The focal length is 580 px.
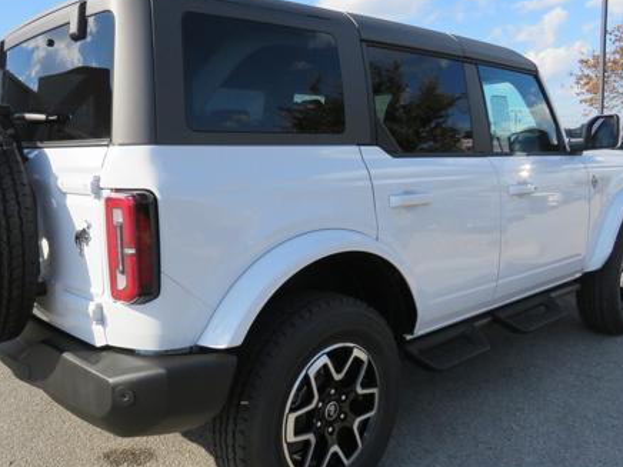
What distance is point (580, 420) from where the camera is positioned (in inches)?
124

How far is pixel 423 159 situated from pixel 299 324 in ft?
3.64

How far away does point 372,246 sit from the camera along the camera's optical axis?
96.0 inches

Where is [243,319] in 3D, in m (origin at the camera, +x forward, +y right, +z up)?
(1.98, -0.24, -0.30)

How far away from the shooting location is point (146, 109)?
6.13 feet

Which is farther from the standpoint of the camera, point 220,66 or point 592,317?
point 592,317

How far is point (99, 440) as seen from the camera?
111 inches

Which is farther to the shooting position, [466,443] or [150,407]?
[466,443]

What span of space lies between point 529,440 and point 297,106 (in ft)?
6.56

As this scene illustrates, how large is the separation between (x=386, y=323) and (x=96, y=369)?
1295mm

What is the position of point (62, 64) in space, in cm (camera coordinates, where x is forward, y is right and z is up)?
(231, -103, 70)

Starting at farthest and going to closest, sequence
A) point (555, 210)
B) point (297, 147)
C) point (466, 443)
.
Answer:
point (555, 210) → point (466, 443) → point (297, 147)

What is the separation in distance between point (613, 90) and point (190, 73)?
31.4 metres

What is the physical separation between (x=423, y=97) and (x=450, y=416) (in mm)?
1707

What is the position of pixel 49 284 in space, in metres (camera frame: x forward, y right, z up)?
(2.22, -1.04, -0.20)

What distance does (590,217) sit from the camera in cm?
408

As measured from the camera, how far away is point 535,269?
361 cm

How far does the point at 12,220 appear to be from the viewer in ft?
6.52

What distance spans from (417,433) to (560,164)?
1931 millimetres

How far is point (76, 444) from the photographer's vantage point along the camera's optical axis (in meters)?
2.78

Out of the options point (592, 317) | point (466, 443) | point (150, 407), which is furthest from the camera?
point (592, 317)

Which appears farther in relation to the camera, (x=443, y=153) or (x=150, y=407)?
(x=443, y=153)

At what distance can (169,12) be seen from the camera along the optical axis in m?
1.96
